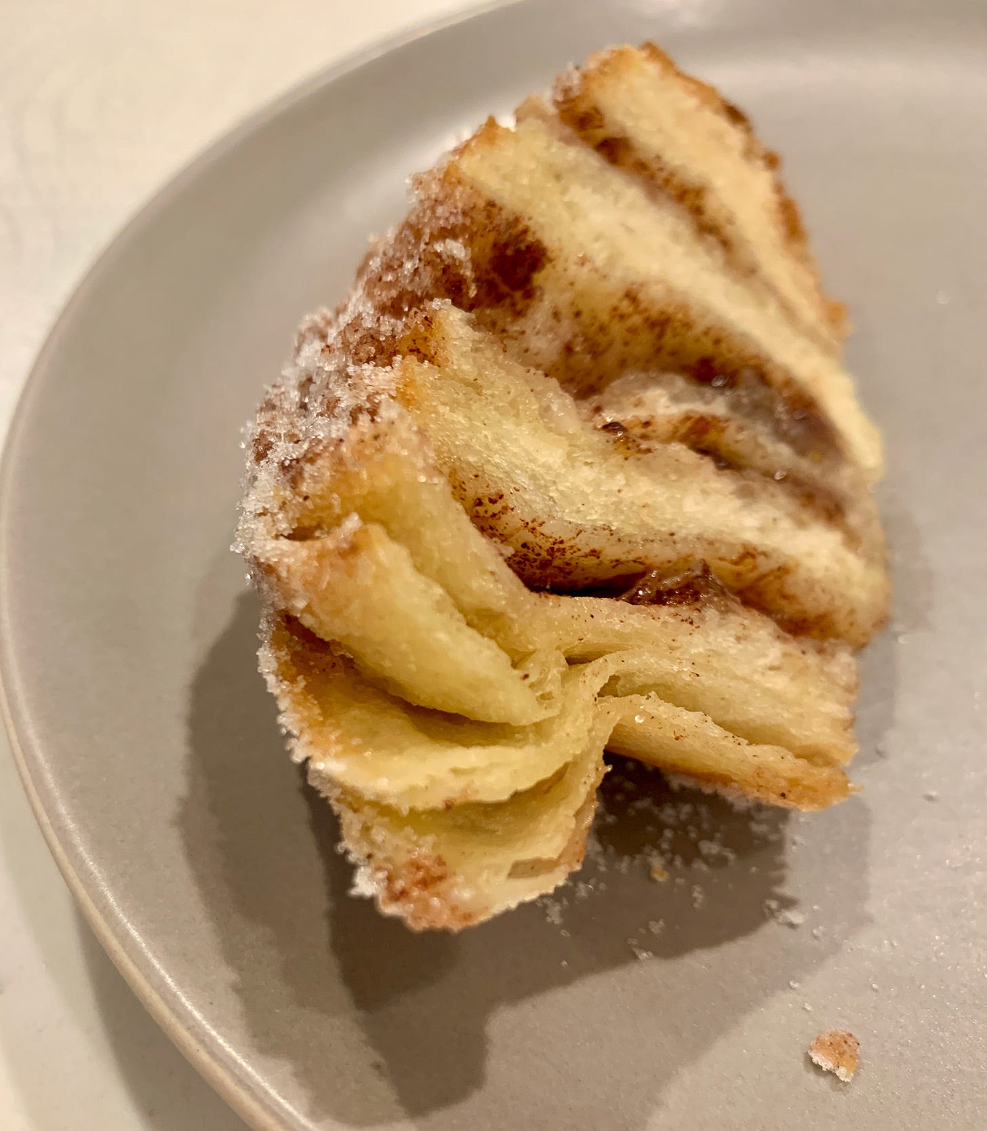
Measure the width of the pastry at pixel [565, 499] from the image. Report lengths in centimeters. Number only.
7
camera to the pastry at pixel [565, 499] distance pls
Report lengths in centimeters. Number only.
14
